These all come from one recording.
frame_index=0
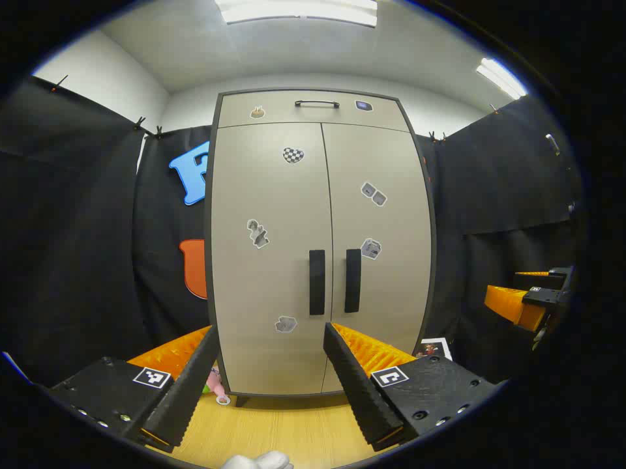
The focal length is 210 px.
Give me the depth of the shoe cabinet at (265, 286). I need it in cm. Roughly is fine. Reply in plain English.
40 cm, roughly.

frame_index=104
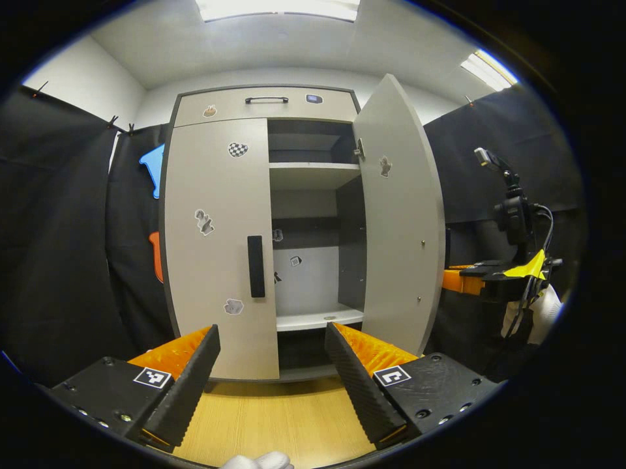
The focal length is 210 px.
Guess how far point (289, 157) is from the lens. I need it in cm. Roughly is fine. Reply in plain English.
Around 70 cm.

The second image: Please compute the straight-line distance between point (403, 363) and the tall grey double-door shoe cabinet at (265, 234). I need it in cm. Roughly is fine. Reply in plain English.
About 39 cm, straight-line.

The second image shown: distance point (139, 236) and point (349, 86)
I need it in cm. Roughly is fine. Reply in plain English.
That's roughly 173 cm.

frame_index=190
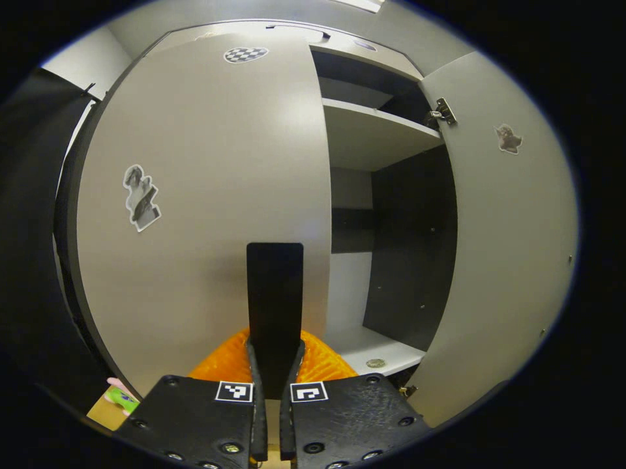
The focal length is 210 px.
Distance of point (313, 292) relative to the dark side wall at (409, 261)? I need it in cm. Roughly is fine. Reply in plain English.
About 27 cm.

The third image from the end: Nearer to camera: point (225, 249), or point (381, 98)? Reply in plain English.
Point (225, 249) is closest.

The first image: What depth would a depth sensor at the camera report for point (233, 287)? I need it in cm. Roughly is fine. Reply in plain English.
I'd say 39 cm.

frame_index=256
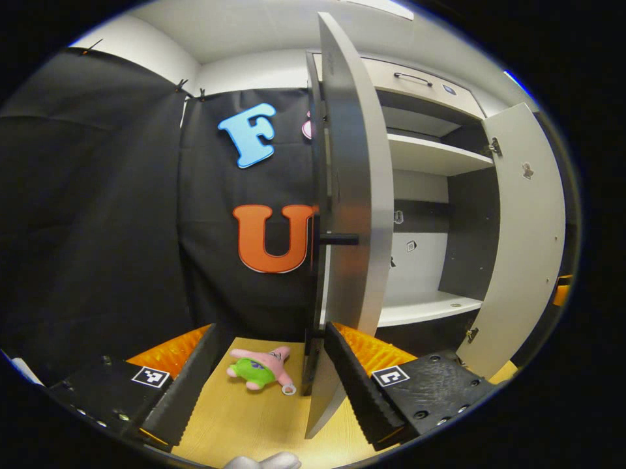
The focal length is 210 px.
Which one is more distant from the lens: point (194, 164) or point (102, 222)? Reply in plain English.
Point (194, 164) is the more distant one.

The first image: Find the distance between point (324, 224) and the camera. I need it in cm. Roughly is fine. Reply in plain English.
Around 42 cm.

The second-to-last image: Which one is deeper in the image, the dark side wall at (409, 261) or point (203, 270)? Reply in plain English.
Probably the dark side wall at (409, 261).

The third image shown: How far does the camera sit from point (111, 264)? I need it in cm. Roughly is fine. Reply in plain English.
Its depth is about 12 cm.

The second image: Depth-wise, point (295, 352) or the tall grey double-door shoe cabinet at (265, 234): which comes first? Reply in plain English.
The tall grey double-door shoe cabinet at (265, 234), by the look of it.

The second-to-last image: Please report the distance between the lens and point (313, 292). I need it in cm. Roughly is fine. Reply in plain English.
That's 18 cm.

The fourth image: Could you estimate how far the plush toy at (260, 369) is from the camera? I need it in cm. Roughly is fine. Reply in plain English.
I'd estimate 43 cm.

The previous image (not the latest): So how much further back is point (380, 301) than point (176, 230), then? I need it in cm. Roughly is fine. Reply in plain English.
Point (380, 301) sits 32 cm further back.

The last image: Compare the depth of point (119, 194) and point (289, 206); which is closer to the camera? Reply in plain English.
Point (119, 194) is closest.

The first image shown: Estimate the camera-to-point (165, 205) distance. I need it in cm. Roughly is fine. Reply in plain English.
Approximately 76 cm.

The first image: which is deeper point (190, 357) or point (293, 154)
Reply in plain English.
Point (293, 154) is further.

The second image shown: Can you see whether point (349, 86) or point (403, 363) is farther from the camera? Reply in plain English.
Point (349, 86) is deeper.

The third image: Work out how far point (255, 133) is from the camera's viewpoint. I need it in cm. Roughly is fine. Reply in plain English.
Roughly 16 cm from the viewpoint.

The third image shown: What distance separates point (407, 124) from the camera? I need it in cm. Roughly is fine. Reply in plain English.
Point (407, 124) sits about 23 cm away.

